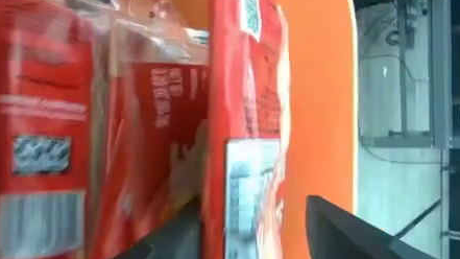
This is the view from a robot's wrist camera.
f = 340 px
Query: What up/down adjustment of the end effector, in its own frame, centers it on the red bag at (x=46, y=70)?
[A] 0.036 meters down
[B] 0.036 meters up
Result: B
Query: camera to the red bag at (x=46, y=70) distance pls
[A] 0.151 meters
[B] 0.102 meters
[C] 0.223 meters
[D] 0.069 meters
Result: A
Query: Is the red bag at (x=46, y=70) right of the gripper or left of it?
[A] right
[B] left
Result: B
